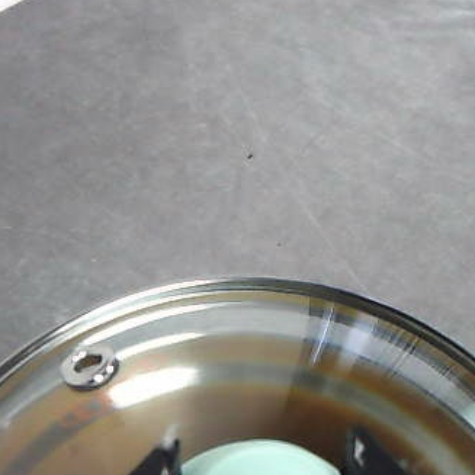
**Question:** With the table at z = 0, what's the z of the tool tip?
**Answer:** around 18.8 centimeters

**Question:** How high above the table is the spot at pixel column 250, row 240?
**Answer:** around 0.0 centimeters

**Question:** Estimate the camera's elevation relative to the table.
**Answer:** around 30.1 centimeters

